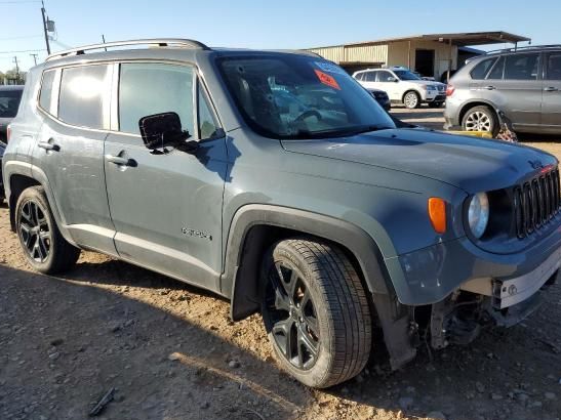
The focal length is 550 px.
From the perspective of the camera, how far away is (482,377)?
3074 millimetres

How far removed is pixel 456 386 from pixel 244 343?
4.31ft

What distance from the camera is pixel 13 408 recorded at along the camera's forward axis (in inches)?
116

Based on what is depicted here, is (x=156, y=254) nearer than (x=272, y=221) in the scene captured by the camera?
No

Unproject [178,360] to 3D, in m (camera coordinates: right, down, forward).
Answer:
(-0.63, 0.93, 3.37)

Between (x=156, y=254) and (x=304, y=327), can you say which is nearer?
(x=304, y=327)

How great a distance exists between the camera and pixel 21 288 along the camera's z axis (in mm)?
4626

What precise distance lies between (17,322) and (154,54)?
2162 mm

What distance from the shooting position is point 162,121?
3117 millimetres

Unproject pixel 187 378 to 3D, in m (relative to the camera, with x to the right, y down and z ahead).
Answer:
(-0.54, 0.98, 3.16)

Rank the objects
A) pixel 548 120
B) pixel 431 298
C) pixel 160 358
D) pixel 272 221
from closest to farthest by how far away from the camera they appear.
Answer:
pixel 431 298, pixel 272 221, pixel 160 358, pixel 548 120

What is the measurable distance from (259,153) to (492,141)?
4.89 ft

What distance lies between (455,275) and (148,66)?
2.47m

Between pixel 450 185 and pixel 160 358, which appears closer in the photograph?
pixel 450 185

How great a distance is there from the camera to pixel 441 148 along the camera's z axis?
305 centimetres

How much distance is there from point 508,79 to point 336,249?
9.41 meters

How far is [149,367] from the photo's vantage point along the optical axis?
10.8 ft

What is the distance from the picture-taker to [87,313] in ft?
13.4

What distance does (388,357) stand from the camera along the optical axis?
3271mm

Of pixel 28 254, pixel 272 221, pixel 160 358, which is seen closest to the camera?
pixel 272 221

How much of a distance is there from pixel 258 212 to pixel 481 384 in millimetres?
1551

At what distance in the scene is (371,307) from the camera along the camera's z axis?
2.80 metres

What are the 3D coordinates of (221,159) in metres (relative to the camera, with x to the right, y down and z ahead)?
(-0.34, -0.29, 3.15)
